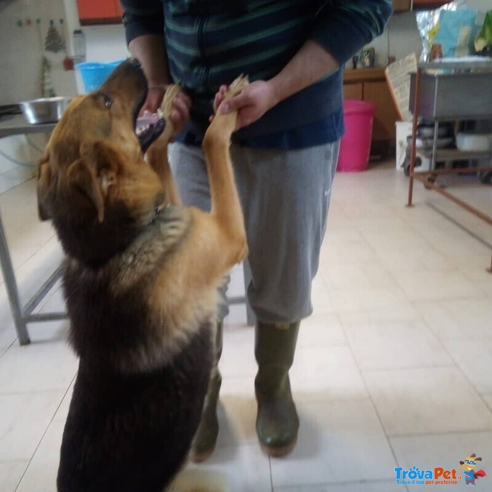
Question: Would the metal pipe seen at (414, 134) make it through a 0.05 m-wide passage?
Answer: yes

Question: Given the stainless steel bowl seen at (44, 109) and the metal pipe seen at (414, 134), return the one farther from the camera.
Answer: the metal pipe

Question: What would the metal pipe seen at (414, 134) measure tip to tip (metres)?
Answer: 0.86 m

